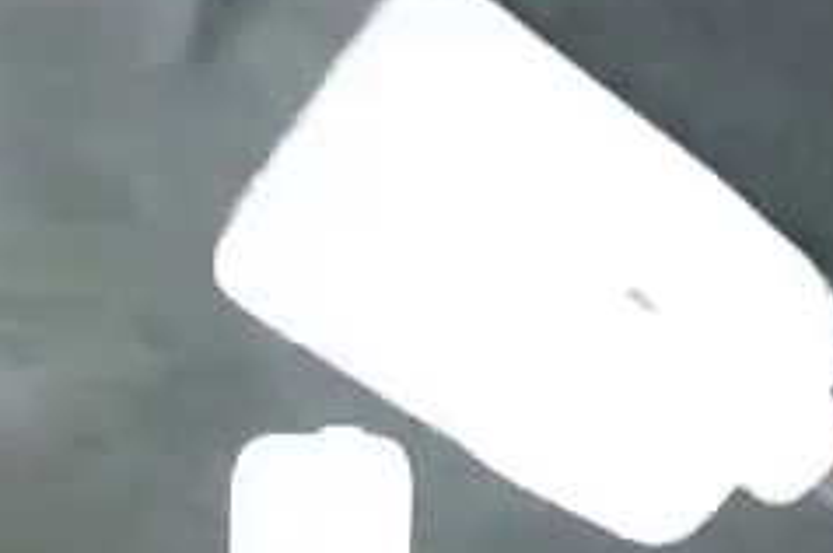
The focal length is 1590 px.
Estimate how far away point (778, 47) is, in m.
0.144
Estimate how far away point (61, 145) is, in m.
0.157
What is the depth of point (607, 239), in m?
0.140
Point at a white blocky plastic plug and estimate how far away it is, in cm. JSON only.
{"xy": [474, 229], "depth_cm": 14.2}
